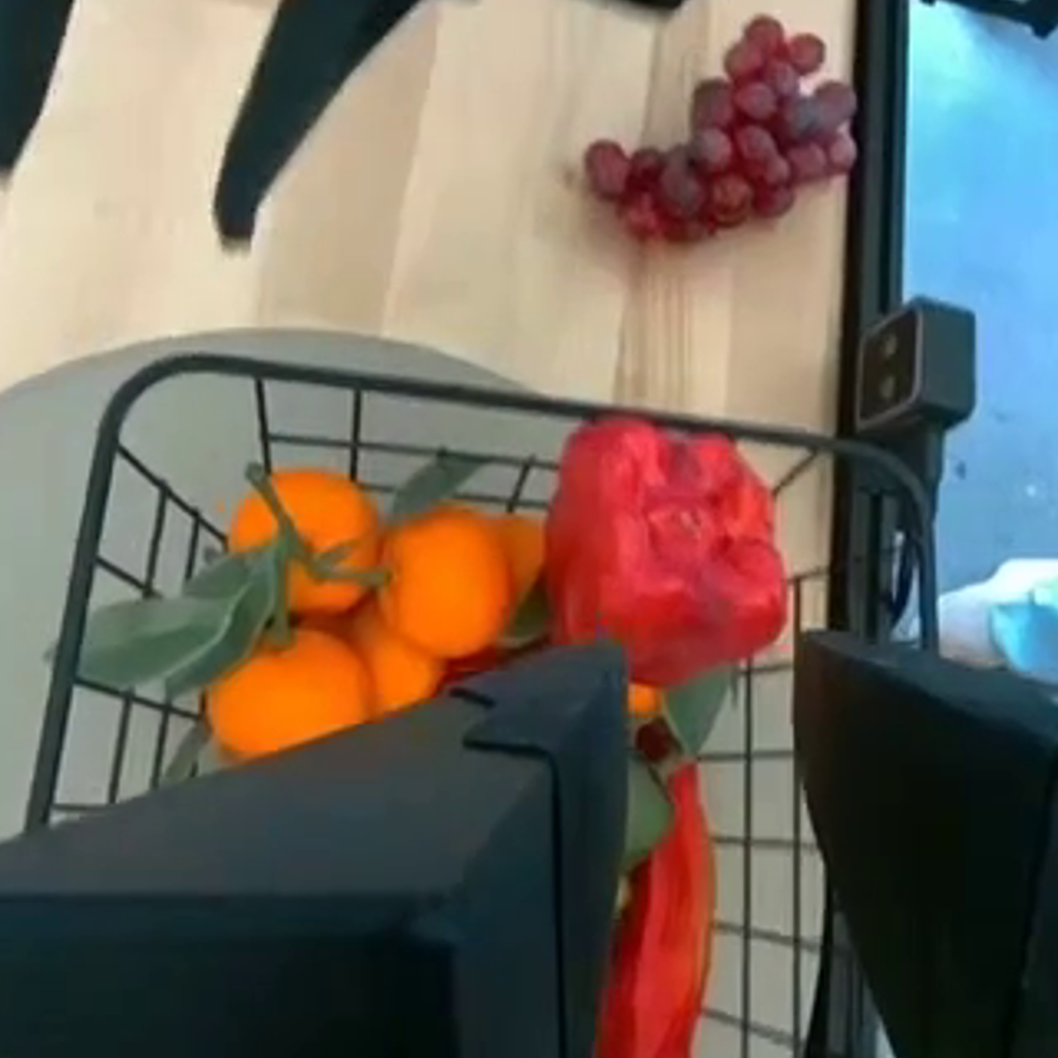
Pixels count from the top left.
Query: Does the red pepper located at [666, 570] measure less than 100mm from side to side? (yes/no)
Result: Yes.
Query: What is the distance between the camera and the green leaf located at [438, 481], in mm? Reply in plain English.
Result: The green leaf located at [438, 481] appears at a camera distance of 310mm.
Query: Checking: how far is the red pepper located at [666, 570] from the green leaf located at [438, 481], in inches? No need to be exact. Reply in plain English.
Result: Measured point to point, the red pepper located at [666, 570] and the green leaf located at [438, 481] are 3in apart.
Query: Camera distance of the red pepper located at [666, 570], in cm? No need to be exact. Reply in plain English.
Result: The red pepper located at [666, 570] is at a depth of 27cm.
